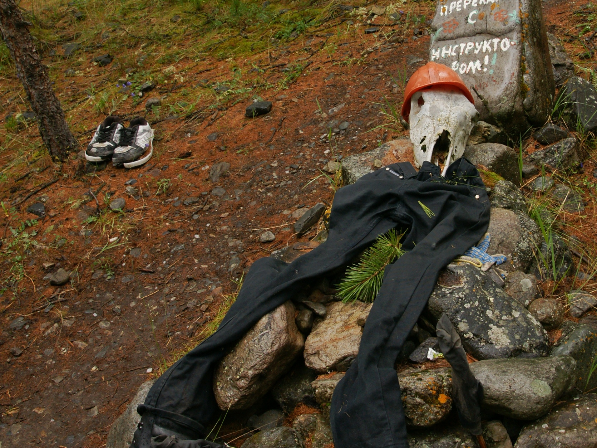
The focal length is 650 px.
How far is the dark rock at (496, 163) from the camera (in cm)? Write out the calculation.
Edges: (464, 150), (520, 177)
Physical size ≈ 39.4 cm
Size in pixels = sqrt((520 - 464)^2 + (177 - 150)^2) = 62 px
Distance from the camera = focal length * physical size / size in pixels = 650 * 39.4 / 62 = 413.1 cm
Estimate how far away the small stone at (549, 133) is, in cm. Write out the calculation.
Edges: (537, 141), (566, 129)
Physical size ≈ 21.4 cm
Size in pixels = sqrt((566 - 537)^2 + (141 - 129)^2) = 31 px
Distance from the camera = focal length * physical size / size in pixels = 650 * 21.4 / 31 = 448.7 cm
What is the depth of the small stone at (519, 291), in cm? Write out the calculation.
Edges: (508, 274), (536, 297)
Physical size ≈ 18.1 cm
Size in pixels = sqrt((536 - 508)^2 + (297 - 274)^2) = 36 px
Distance from the camera = focal length * physical size / size in pixels = 650 * 18.1 / 36 = 326.8 cm
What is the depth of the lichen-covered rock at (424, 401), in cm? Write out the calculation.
Edges: (424, 370), (424, 427)
Physical size ≈ 23.4 cm
Size in pixels = 427 - 370 = 57 px
Distance from the camera = focal length * physical size / size in pixels = 650 * 23.4 / 57 = 266.8 cm
